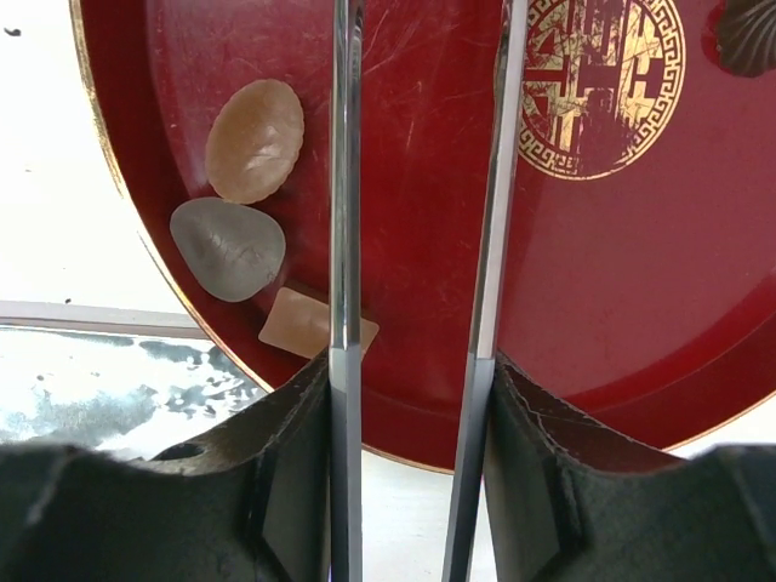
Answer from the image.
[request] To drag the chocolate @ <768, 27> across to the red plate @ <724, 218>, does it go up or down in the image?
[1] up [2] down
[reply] 2
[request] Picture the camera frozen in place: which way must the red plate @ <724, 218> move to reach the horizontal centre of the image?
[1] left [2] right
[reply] 1
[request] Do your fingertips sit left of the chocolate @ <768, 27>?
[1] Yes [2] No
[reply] 1
